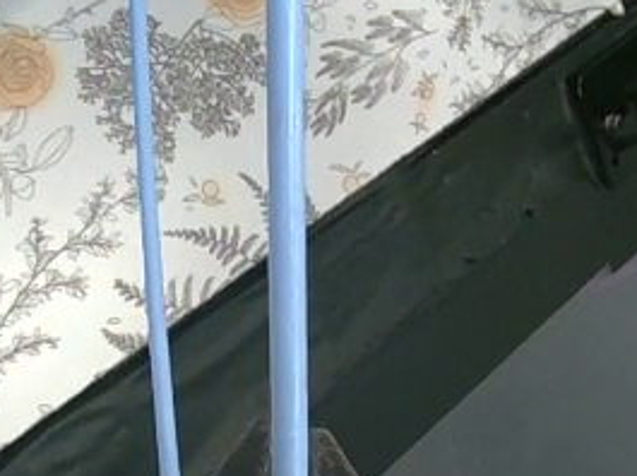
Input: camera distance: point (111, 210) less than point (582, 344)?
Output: yes
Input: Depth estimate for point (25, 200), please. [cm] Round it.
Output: 35 cm
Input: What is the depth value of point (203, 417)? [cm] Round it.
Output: 39 cm
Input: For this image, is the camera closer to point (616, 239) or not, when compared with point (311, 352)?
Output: no
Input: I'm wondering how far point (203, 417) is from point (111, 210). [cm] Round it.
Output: 9 cm
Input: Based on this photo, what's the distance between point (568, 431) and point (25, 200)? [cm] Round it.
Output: 33 cm
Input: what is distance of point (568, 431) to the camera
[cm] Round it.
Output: 53 cm
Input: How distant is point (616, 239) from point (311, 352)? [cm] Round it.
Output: 22 cm
